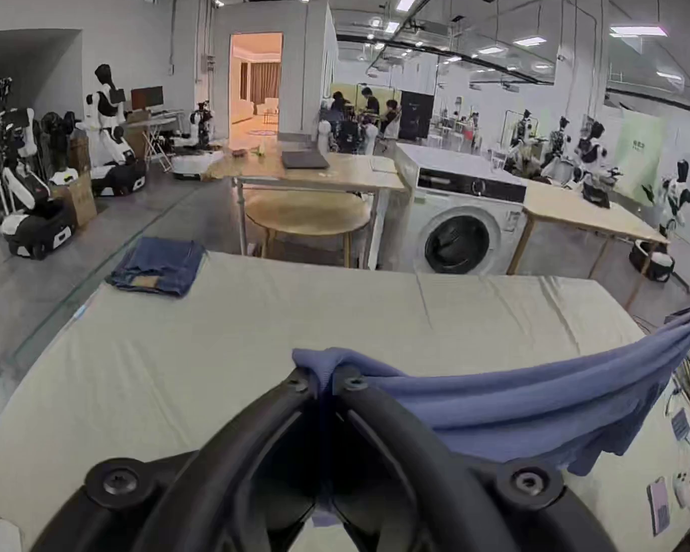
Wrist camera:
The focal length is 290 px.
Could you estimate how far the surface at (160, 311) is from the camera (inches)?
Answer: 25.3
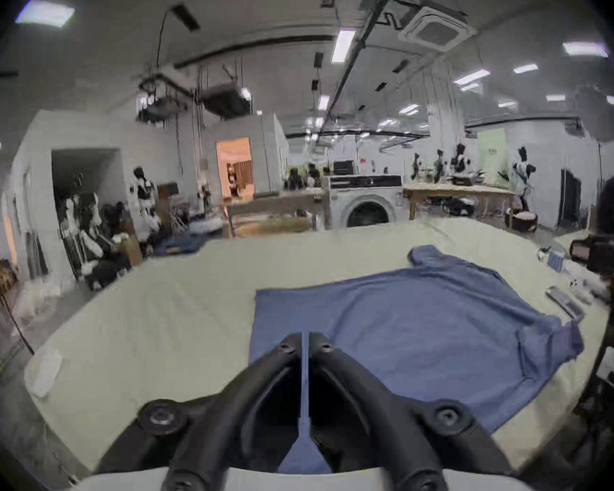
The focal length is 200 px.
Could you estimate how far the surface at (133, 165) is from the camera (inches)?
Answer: 132.7
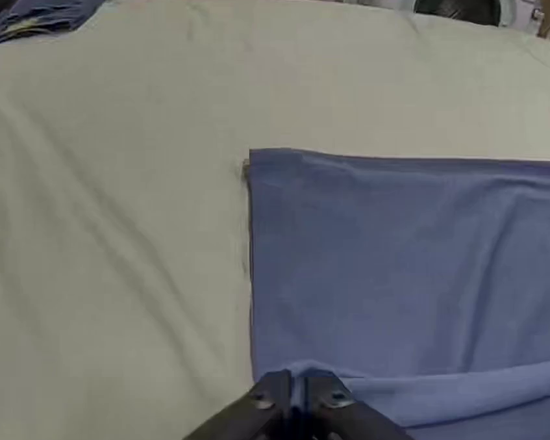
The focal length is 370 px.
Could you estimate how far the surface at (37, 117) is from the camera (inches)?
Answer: 15.4
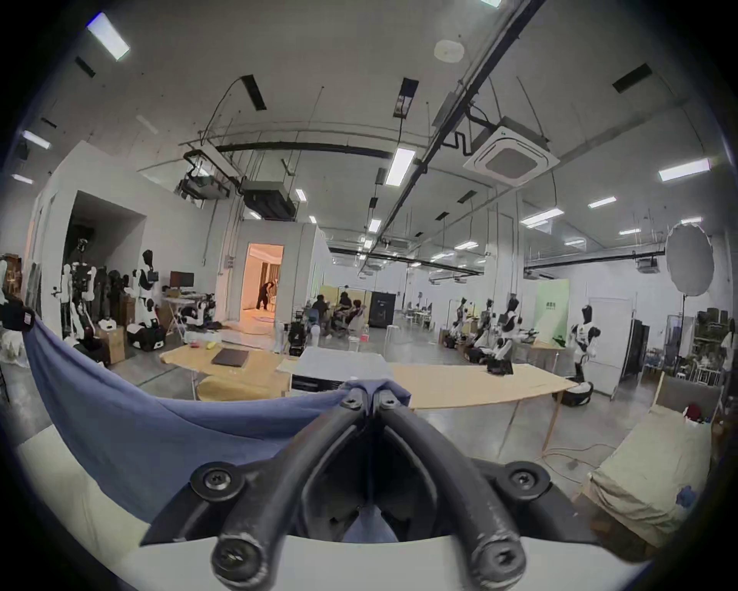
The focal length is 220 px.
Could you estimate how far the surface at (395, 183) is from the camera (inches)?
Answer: 149.5
